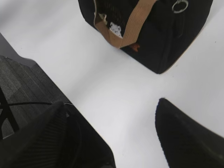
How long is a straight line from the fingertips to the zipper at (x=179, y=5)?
0.221 m.
